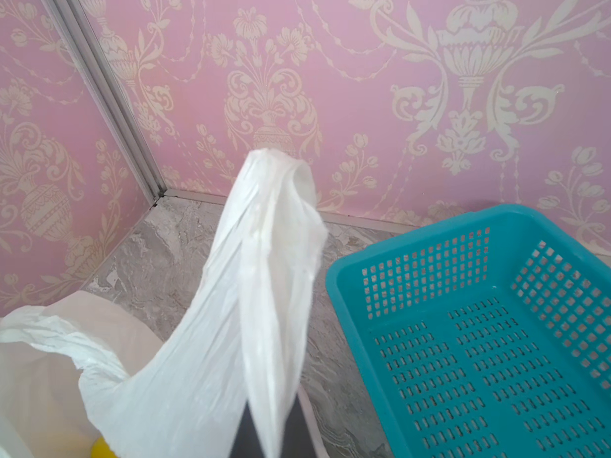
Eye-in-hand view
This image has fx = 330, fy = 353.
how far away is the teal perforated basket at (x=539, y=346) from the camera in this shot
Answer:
About 43.5 cm from the camera.
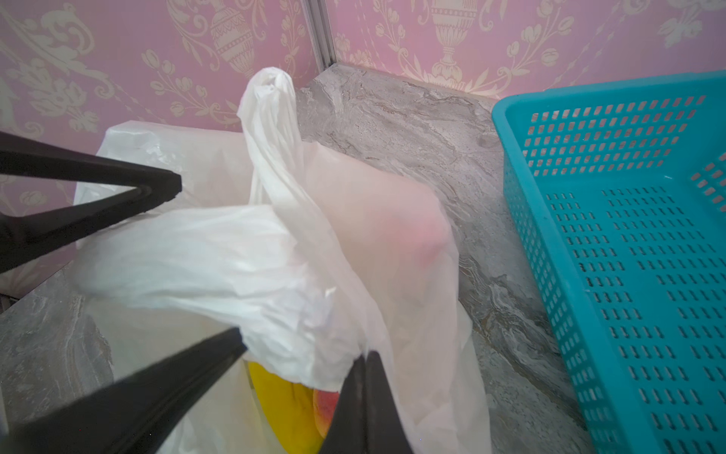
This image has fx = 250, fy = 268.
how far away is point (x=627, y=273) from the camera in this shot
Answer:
About 26.2 cm from the camera.
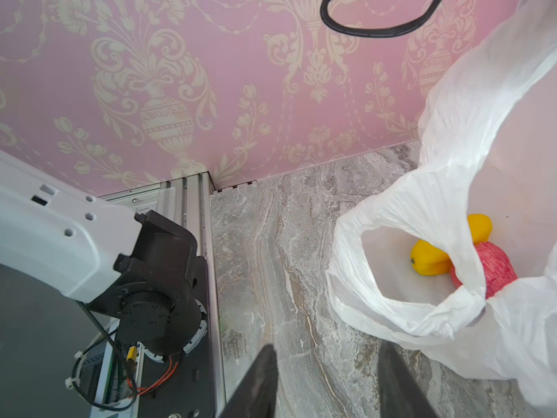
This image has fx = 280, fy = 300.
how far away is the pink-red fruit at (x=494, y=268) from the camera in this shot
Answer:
About 28.7 cm from the camera.
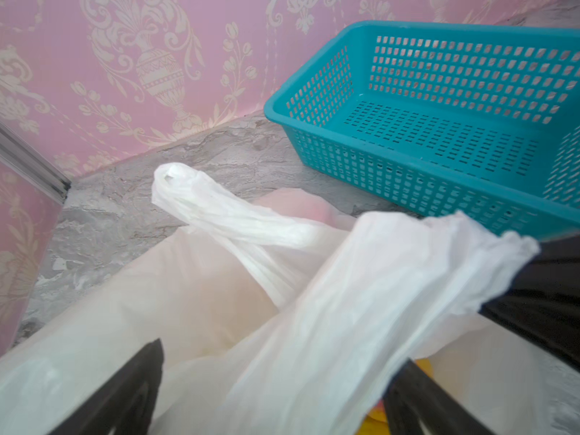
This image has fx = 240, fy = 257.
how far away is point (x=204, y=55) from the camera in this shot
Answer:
About 44.1 cm from the camera.
